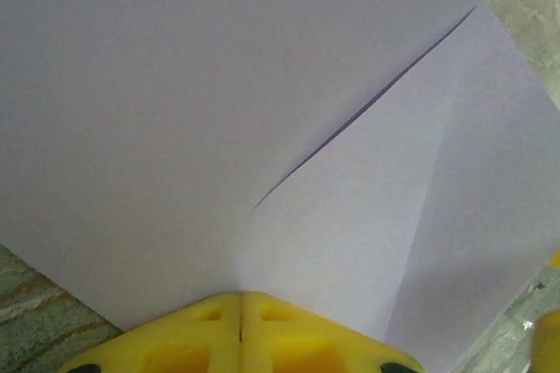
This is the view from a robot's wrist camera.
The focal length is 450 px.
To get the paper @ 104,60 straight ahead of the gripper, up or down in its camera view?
up
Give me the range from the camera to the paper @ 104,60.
approx. 6.5 centimetres
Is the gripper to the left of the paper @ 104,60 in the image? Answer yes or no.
no
